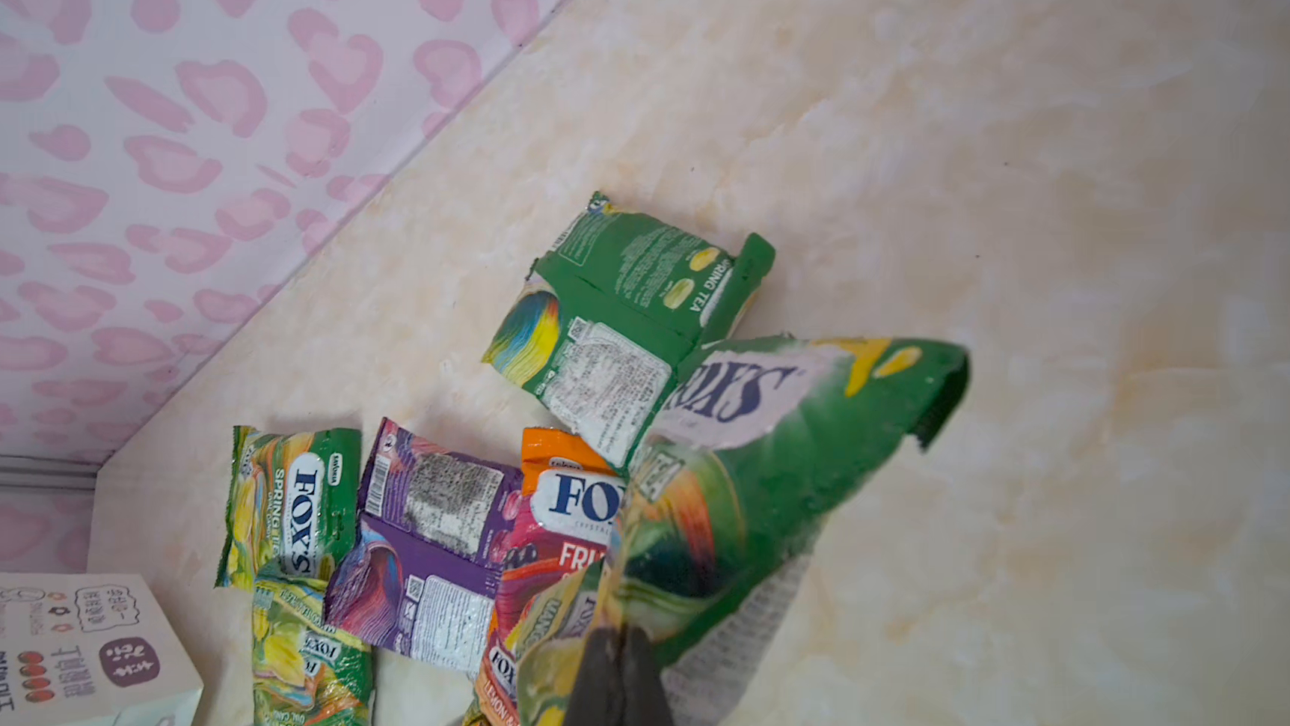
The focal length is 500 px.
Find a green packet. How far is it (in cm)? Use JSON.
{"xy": [635, 292], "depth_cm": 27.7}
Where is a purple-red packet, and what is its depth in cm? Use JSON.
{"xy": [416, 582], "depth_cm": 30.7}
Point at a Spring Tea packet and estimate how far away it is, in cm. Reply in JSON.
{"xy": [296, 473], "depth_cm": 40.6}
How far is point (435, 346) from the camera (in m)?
0.402
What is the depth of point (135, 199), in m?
0.462
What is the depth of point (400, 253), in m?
0.452
